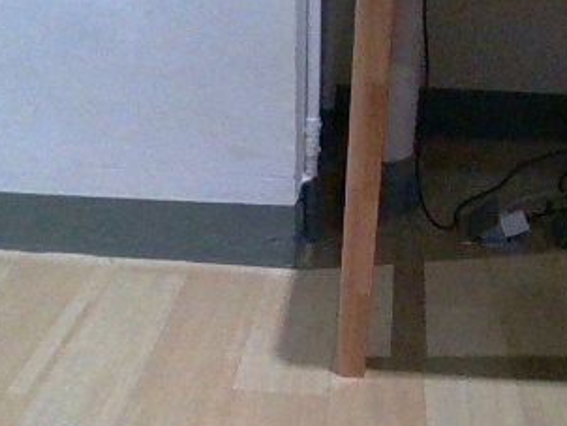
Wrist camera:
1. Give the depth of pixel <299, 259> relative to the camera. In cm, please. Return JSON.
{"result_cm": 120.8}
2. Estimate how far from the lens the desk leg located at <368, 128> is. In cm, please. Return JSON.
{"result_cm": 83.8}
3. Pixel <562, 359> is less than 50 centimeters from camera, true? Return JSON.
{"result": false}
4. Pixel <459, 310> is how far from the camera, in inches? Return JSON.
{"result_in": 43.3}
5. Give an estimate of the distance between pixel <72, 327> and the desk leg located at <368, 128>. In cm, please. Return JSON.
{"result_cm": 51.0}
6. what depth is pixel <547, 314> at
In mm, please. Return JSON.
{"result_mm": 1089}
